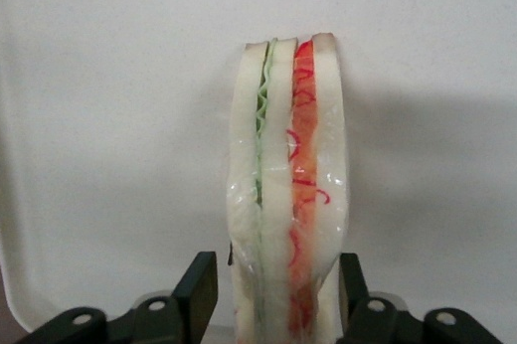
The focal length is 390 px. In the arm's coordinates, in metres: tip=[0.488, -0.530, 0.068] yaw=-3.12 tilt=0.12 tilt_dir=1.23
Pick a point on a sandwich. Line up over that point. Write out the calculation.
Sandwich: pixel (289, 181)
Spot straight below the gripper: (279, 269)
Offset right in the picture ≈ 0.006 m
Offset up in the picture ≈ 0.042 m
Picture right, in the arm's axes = (cos(yaw), sin(yaw)) = (cos(-3.12), sin(-3.12)) = (-1.000, -0.022)
Picture up, in the arm's axes = (-sin(yaw), cos(yaw)) = (0.022, -1.000)
Move = offset right * picture right + offset up * picture up = 0.006 * (-1.000, -0.022) + 0.042 * (0.022, -1.000) = (-0.005, -0.042) m
Target = tip + move = (0.488, -0.530) + (-0.005, -0.042) = (0.483, -0.572) m
Distance to move = sqrt((-0.005)^2 + (-0.042)^2) = 0.042 m
Lined up before moving (within 0.02 m)? 0.042 >= 0.02, so no
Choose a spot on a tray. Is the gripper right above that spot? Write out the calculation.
Tray: pixel (485, 100)
Spot straight below the gripper: (279, 269)
Offset right in the picture ≈ 0.105 m
Offset up in the picture ≈ 0.061 m
Picture right, in the arm's axes = (cos(yaw), sin(yaw)) = (cos(-3.12), sin(-3.12)) = (-1.000, -0.022)
Picture up, in the arm's axes = (-sin(yaw), cos(yaw)) = (0.022, -1.000)
Move = offset right * picture right + offset up * picture up = 0.105 * (-1.000, -0.022) + 0.061 * (0.022, -1.000) = (-0.104, -0.063) m
Target = tip + move = (0.488, -0.530) + (-0.104, -0.063) = (0.384, -0.593) m
Distance to move = sqrt((-0.104)^2 + (-0.063)^2) = 0.122 m
Lined up (within 0.02 m)? 0.122 >= 0.02, so no
